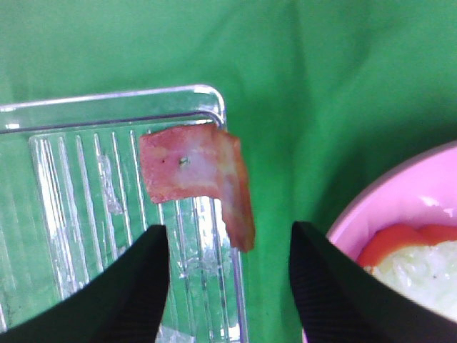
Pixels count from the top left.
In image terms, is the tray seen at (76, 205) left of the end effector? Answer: Yes
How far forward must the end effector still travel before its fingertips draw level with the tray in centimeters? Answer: 9.7
